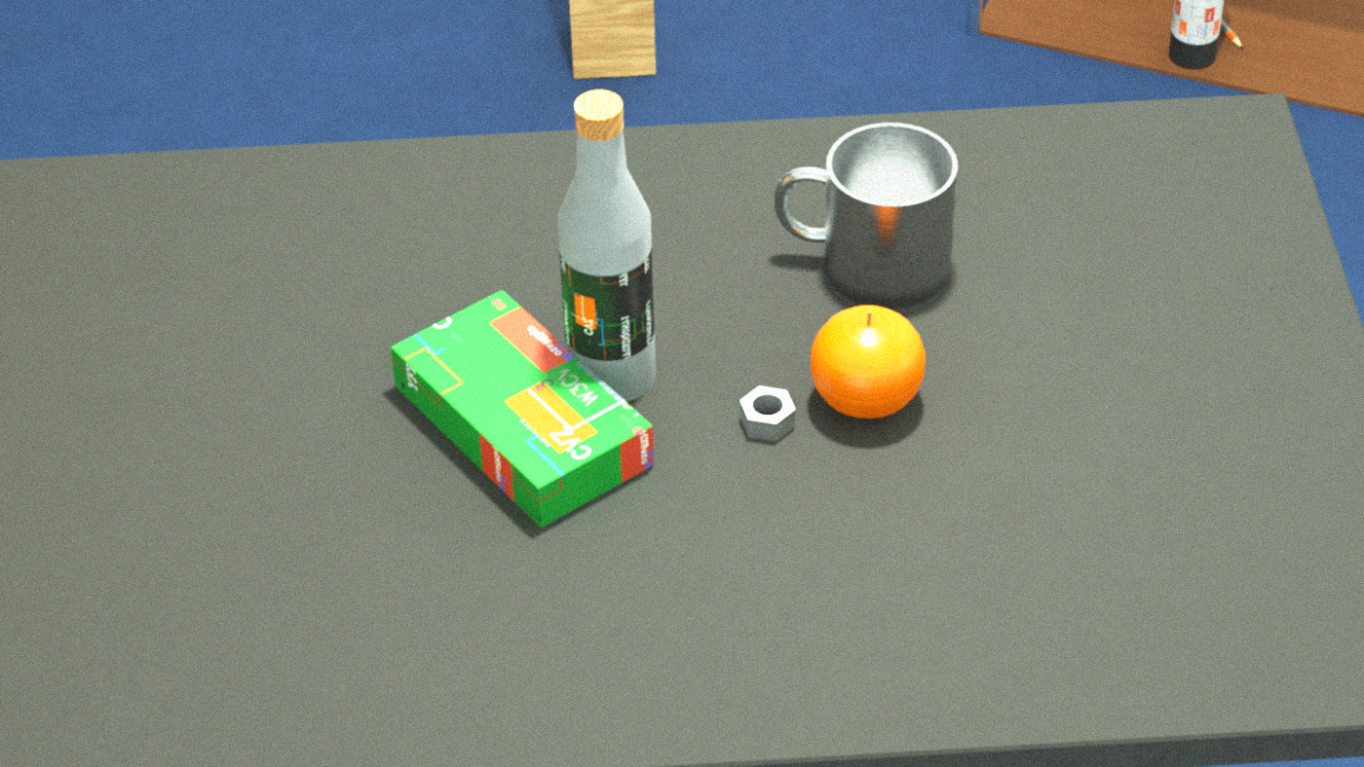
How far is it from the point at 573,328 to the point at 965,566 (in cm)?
30.3

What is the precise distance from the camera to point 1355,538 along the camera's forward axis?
6.080 feet

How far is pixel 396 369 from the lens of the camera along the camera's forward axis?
1.95 meters

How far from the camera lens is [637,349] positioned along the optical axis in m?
1.93

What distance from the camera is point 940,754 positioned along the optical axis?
1736 millimetres

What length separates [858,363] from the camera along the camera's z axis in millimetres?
1892

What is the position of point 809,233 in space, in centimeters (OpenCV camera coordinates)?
(8.9, -10.5, 203.7)

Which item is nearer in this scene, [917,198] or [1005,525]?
[1005,525]

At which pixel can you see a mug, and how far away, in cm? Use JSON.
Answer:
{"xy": [877, 234], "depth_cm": 197.3}

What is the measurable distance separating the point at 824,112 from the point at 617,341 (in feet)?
5.88

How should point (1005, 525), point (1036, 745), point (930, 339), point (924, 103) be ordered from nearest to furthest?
point (1036, 745), point (1005, 525), point (930, 339), point (924, 103)

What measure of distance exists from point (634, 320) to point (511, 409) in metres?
0.10

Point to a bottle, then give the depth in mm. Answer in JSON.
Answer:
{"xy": [607, 255], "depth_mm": 1862}

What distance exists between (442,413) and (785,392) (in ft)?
0.74

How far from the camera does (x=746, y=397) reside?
6.338 ft

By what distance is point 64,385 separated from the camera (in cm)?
197.7

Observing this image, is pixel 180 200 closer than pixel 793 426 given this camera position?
No

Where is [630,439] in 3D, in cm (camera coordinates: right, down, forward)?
(-3.3, 3.6, 187.9)

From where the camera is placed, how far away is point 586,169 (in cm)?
183.6
